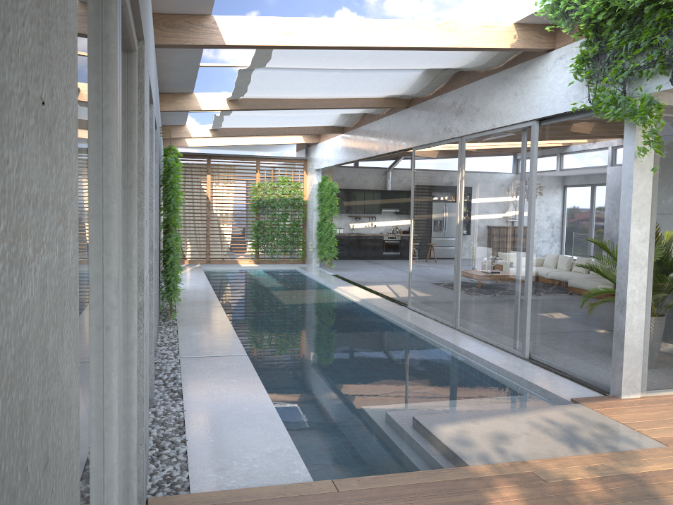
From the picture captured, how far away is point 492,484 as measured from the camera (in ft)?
12.6

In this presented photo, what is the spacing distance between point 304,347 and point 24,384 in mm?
7421

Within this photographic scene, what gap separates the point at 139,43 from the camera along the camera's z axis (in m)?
3.07

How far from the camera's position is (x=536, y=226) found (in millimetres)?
7140

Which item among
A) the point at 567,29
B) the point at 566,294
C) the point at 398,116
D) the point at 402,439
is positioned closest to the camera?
the point at 402,439

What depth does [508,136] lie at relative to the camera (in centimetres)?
758

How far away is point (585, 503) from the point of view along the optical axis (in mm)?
3606

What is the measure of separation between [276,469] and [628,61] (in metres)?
4.59

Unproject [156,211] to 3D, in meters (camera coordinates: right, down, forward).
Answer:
(-1.95, -0.45, 6.78)

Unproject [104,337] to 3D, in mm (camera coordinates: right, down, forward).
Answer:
(-702, 258, 1903)

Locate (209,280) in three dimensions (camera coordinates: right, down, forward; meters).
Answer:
(-2.94, 0.65, 14.55)

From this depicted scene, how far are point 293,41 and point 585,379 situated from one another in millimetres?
4411

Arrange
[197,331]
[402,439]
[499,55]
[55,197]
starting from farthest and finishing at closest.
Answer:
[197,331] → [499,55] → [402,439] → [55,197]

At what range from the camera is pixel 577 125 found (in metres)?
6.42

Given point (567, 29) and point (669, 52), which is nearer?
point (669, 52)

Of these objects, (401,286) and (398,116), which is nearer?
(398,116)

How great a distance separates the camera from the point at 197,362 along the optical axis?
668 centimetres

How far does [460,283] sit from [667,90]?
13.7ft

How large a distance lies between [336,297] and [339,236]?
7.88 metres

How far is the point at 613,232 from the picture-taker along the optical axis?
590 cm

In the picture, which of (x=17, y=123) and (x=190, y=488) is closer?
(x=17, y=123)

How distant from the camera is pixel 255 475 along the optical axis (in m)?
3.94

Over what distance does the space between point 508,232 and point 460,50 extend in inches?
89.9
